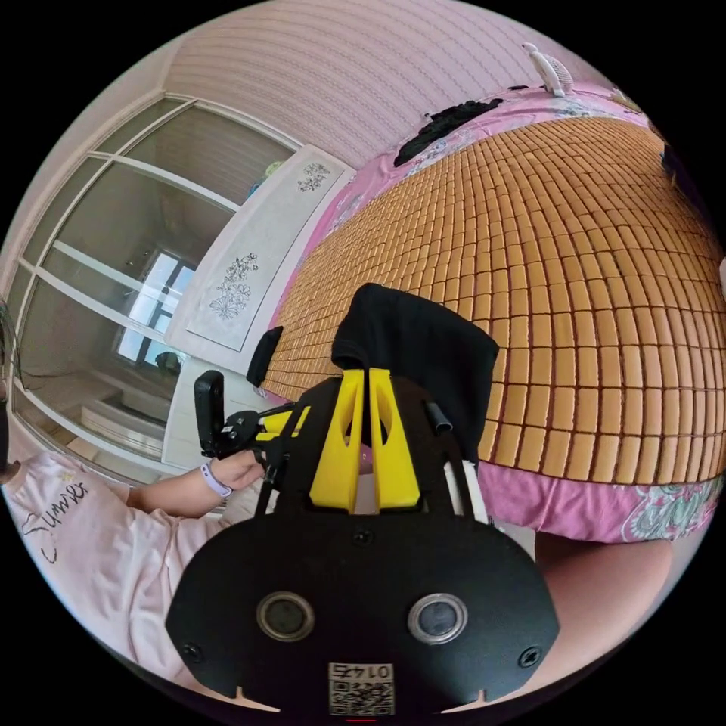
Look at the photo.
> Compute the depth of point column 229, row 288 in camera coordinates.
105.7 cm.
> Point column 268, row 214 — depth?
113.1 cm.
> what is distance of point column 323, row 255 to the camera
92.2 cm.
